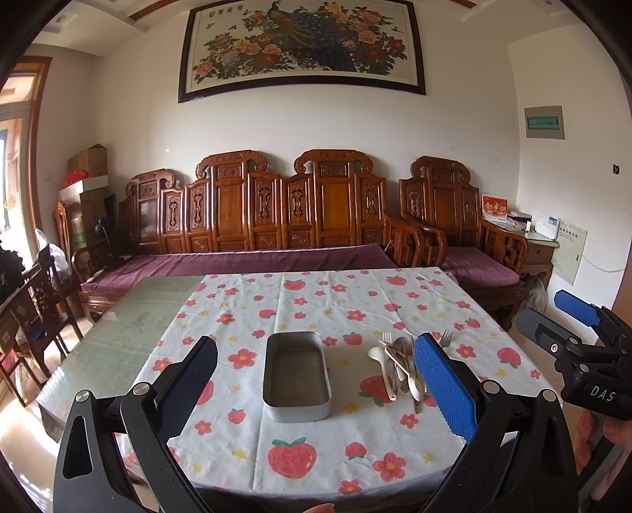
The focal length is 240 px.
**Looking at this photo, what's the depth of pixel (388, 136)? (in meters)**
~1.5 m

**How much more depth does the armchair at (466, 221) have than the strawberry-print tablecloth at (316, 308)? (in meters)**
~0.8 m

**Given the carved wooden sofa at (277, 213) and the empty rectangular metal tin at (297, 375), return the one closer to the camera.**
the empty rectangular metal tin

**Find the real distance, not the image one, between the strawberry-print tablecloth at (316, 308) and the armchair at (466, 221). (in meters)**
~1.5 m

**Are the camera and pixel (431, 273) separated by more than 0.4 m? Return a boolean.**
true

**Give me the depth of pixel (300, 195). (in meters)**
~1.5 m

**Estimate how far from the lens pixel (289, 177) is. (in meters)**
~1.5 m

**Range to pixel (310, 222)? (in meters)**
~1.6 m

